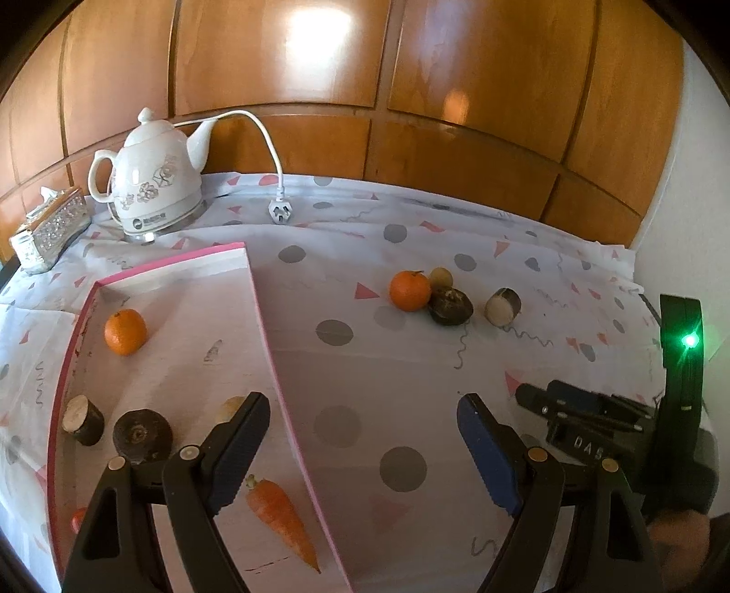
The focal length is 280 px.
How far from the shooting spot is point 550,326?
284 millimetres

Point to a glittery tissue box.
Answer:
(50,231)

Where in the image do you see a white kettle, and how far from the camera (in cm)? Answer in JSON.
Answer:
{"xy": [153, 183], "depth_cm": 25.8}

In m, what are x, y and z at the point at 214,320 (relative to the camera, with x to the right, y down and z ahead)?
(-0.126, 0.003, 0.215)

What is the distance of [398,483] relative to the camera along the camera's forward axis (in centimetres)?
14.7

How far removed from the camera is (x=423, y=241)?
34.6cm

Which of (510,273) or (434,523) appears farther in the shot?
(510,273)

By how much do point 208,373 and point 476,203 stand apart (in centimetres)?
49.8

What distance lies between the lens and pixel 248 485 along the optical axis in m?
0.130

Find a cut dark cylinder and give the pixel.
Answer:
[82, 420]

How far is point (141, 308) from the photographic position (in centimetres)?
21.0

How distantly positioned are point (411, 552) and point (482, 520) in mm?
51

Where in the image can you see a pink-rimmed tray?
(263,319)

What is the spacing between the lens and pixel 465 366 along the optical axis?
22.4 cm

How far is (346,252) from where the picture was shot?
30.8 centimetres

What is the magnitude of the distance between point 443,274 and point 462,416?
0.672 feet

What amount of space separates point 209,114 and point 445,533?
24.09 inches

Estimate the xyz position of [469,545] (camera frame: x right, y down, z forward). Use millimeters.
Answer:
(64, 138, 118)

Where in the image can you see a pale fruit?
(231,408)

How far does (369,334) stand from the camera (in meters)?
0.232

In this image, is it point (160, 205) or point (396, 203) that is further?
point (396, 203)

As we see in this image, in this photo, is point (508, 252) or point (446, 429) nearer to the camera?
point (446, 429)

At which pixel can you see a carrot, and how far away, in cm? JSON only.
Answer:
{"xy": [281, 520], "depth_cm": 10.9}
